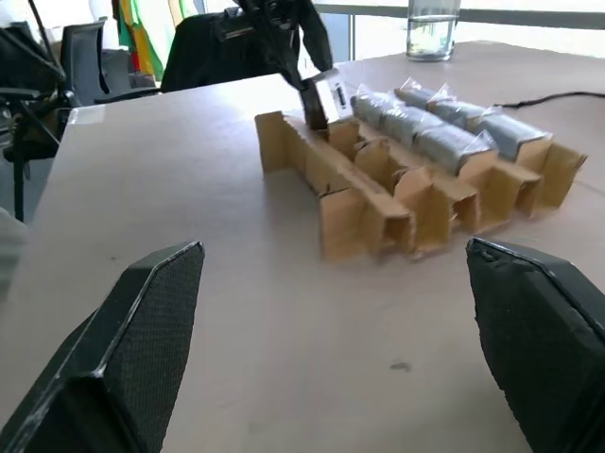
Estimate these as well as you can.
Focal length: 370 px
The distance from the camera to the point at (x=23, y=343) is 186 mm.
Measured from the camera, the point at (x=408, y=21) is 637 mm away.
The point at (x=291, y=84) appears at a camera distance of 295 mm.
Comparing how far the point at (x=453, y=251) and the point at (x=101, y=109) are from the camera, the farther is the point at (x=101, y=109).
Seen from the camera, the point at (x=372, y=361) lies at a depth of 163 mm.
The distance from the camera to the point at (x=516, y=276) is 77 mm.
